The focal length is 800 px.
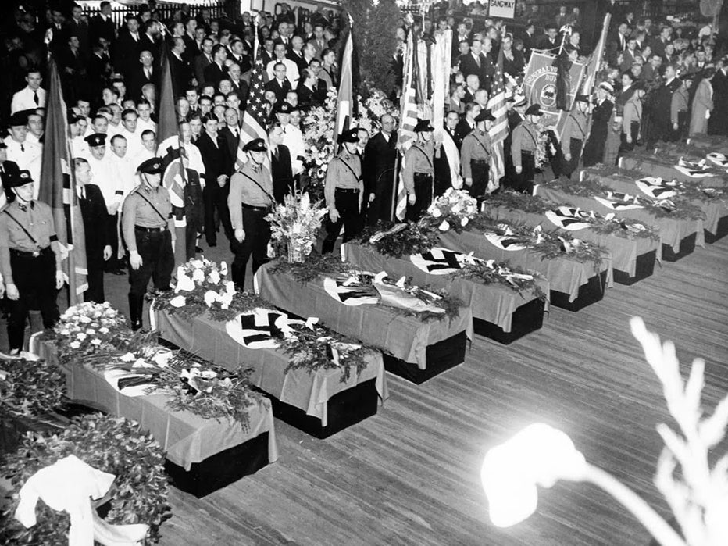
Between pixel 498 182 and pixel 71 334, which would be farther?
pixel 498 182

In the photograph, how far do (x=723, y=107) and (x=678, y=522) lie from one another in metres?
16.6

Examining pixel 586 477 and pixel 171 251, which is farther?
pixel 171 251

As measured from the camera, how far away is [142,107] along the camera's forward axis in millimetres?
10193

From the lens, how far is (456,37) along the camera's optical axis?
16.9m

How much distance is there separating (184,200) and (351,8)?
189 inches

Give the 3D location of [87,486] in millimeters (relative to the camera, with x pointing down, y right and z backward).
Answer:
(1235, -1604, -4643)

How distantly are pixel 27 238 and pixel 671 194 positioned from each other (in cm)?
1006

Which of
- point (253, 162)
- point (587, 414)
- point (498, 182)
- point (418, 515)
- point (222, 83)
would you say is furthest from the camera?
point (498, 182)

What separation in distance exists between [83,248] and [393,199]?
4633mm

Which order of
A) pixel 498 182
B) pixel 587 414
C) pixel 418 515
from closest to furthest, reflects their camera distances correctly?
pixel 418 515, pixel 587 414, pixel 498 182

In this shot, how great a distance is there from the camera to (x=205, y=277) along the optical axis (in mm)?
8170

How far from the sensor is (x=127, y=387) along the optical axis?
6455 mm

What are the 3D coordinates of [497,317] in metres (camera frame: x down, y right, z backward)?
(0.51, 1.52, -9.11)

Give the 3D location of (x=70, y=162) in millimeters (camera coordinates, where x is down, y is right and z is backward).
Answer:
(-1026, -2731, -7466)

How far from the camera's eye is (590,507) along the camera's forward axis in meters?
6.44

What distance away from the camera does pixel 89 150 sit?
912 cm

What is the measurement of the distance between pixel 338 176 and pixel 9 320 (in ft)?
14.5

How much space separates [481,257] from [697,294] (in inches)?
127

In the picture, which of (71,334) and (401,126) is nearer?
(71,334)

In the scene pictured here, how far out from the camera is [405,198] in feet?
36.8

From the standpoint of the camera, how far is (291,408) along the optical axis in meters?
7.18

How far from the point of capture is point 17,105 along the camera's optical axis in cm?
1038
